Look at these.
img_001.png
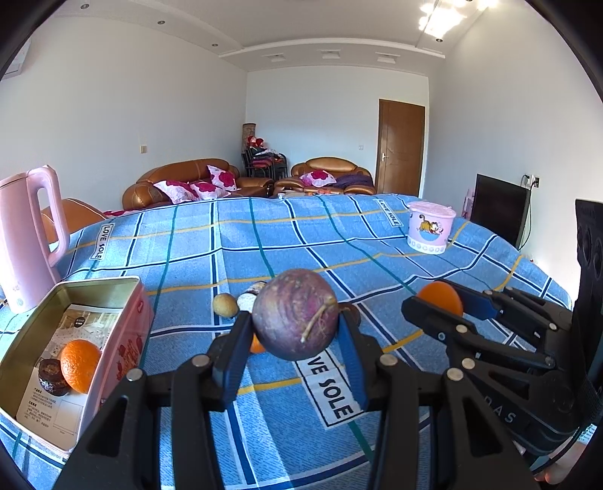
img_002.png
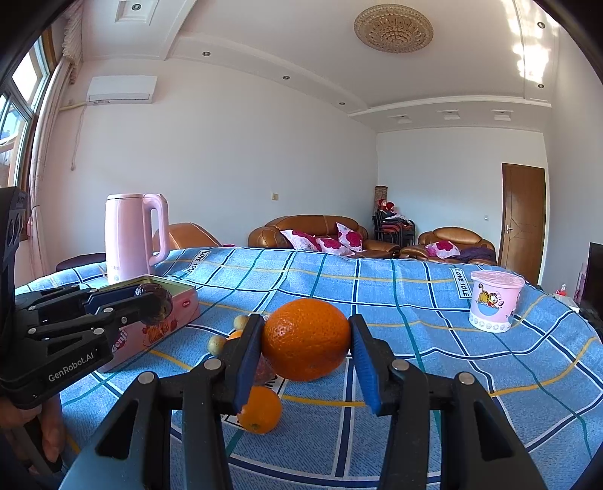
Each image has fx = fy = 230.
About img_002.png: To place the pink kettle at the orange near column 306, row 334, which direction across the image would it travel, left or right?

Right.

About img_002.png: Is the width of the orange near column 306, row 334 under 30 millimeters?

No.

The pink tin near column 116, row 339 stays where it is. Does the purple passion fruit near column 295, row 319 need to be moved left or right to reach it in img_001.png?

Left.

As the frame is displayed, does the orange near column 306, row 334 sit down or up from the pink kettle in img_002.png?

Down.

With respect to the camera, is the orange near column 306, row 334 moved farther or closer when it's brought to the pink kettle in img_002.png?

Farther.

